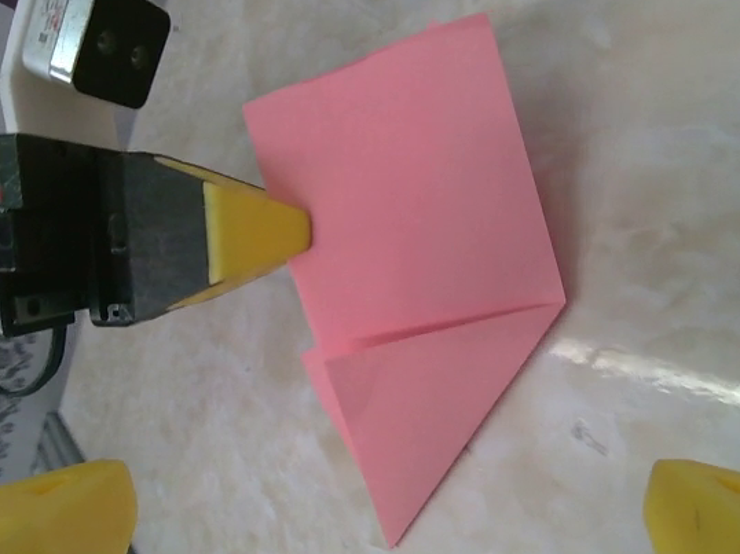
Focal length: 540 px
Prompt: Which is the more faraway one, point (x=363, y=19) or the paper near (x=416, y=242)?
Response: point (x=363, y=19)

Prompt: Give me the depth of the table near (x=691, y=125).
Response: 6.7 inches

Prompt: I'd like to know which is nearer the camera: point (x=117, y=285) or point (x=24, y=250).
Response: point (x=24, y=250)

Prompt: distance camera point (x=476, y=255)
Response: 7.3 inches

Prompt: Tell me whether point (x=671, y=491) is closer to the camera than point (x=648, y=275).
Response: yes

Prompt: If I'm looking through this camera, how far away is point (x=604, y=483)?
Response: 6.6 inches

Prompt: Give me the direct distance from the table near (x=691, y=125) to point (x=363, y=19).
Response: 8.7 inches

